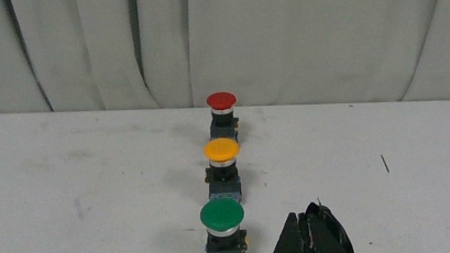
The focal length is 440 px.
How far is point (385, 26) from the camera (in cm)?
61.6
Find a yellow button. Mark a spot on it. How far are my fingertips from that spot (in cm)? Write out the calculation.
Where the fingertips would meet: at (284, 221), depth ≈ 10.0 cm
Yellow button: at (222, 150), depth ≈ 46.7 cm
Forward = object depth - fingertip depth = 46.7 - 10.0 = 36.7 cm
Right of the fingertips ≈ -3.7 cm
Down from the fingertips ≈ 0.7 cm
Straight-line distance = √(forward² + right² + down²) = √(36.7² + (-3.7)² + 0.7²) = 36.9 cm
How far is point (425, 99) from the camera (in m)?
0.70
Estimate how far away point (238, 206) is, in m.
0.39
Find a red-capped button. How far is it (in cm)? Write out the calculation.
Position in the image: (220, 100)
Edges: (207, 101), (236, 101)
Size in pixels = 236 - 207 = 29 px
Physical size ≈ 3.7 cm
Distance = focal length · physical size / size in pixels = 440 · 3.7 / 29 = 56.1 cm
